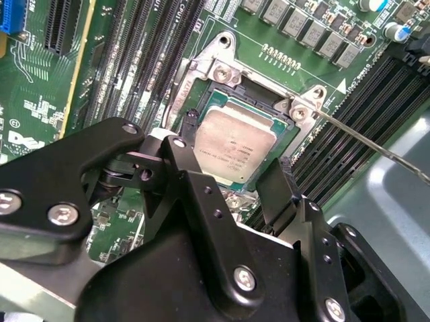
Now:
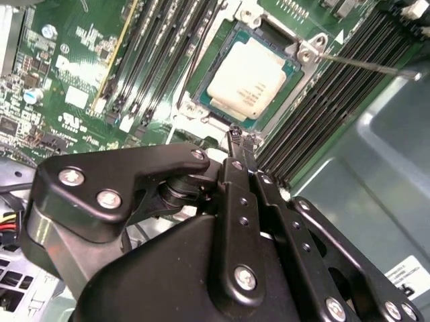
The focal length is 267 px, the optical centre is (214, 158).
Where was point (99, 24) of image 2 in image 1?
[49, 96]
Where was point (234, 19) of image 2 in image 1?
[208, 79]
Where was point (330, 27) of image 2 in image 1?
[329, 77]
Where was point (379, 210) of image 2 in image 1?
hidden
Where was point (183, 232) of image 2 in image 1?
on the gripper
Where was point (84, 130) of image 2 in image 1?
hidden
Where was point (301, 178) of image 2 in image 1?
hidden
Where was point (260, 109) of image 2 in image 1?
[248, 173]
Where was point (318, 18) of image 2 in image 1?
[313, 68]
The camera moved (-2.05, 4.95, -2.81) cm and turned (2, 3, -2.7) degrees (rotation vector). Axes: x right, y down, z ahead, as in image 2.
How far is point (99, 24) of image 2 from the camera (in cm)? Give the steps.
Match in image 1: (49, 96)
Lens distortion: small
Without the rotation = (49, 96) rotated by (-2, -3, 2.7) degrees = (33, 96)
Shift in y = 96 - 24 = 72 px
Pixels from centre = 96 - 158 = -62 px
Depth = (focal length * move down - pixels from centre * move ahead) / shift = (267 * 4.95 - (-62) * (-2.81)) / 72 = (1321.65 - 174.22) / 72 = 1147.43 / 72 = 15.9 cm
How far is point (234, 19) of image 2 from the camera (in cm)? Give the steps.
Match in image 1: (208, 79)
Lens distortion: small
Without the rotation = (208, 79) rotated by (-2, -3, 2.7) degrees = (198, 88)
Shift in y = 88 - 19 = 69 px
Pixels from centre = 88 - 158 = -70 px
Depth = (focal length * move down - pixels from centre * move ahead) / shift = (267 * 4.95 - (-70) * (-2.81)) / 69 = (1321.65 - 196.7) / 69 = 1124.95 / 69 = 16.3 cm
